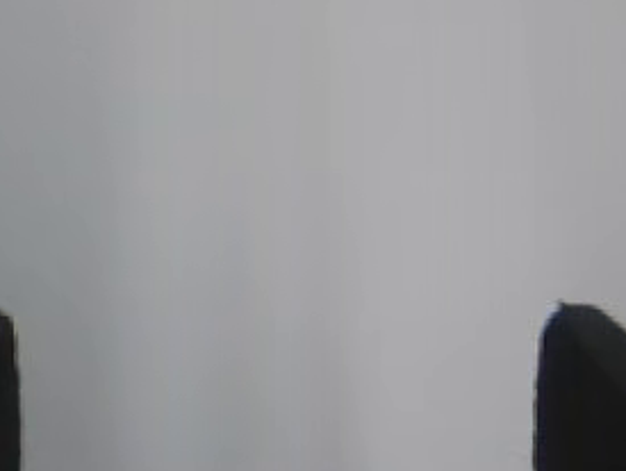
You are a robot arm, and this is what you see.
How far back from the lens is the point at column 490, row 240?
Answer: Roughly 332 mm
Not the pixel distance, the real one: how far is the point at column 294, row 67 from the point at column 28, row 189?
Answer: Roughly 90 mm
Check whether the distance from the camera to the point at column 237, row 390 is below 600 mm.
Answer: Yes
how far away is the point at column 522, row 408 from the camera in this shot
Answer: Roughly 318 mm
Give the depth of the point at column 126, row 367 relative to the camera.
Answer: Roughly 317 mm
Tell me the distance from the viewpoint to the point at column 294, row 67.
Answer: Roughly 346 mm
